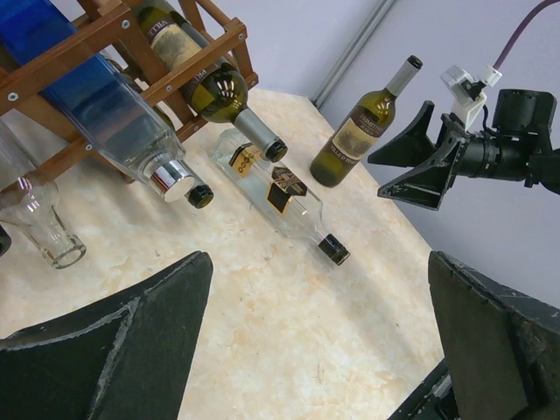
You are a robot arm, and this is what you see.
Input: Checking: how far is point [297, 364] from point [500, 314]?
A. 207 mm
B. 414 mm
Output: B
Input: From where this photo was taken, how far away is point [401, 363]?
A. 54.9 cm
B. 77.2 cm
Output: A
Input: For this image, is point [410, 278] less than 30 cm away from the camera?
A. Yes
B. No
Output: B
